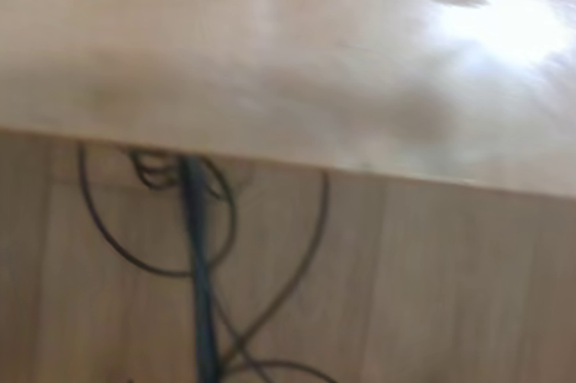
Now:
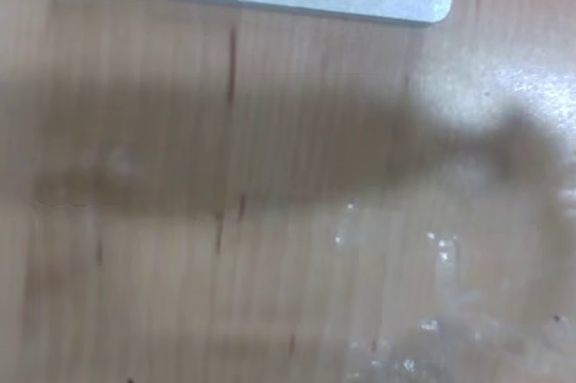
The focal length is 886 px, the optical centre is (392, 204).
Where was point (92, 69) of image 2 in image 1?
out of view
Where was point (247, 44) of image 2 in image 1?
out of view
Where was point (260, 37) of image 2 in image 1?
out of view
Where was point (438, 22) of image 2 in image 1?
out of view
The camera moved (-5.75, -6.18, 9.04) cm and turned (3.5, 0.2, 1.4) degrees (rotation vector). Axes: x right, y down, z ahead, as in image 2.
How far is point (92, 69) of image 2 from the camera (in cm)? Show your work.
Same point in image 1: out of view, so can't triangulate
Depth by eye ~ 20.7 cm
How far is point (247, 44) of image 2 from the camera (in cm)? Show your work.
Same point in image 1: out of view, so can't triangulate
Depth by eye ~ 21.0 cm
